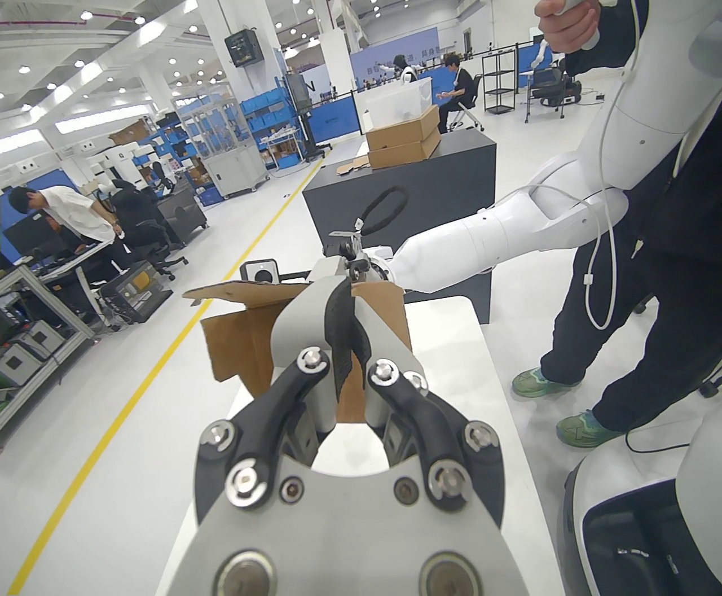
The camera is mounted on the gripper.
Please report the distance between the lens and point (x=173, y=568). 40.4 cm
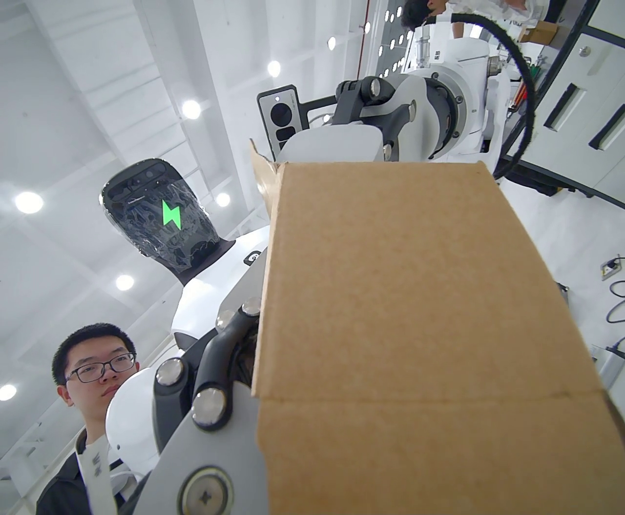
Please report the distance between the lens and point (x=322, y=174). 9.6 cm
